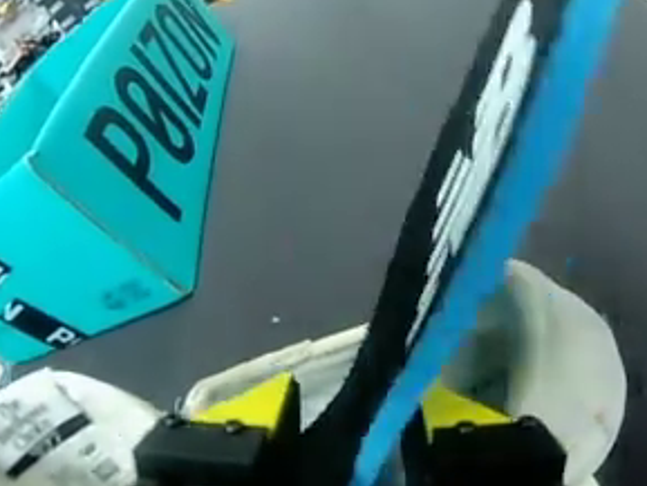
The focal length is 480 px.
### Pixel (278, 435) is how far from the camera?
0.094 m.

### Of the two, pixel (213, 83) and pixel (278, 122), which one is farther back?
Pixel (213, 83).

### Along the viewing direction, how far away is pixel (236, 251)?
0.342 m.

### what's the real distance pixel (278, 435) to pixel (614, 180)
0.224 m.

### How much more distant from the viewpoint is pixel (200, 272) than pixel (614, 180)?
0.127 m.

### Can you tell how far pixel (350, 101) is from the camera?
0.380 m.

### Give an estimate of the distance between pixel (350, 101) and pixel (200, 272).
0.184 m.

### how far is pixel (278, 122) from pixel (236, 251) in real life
0.139 m.

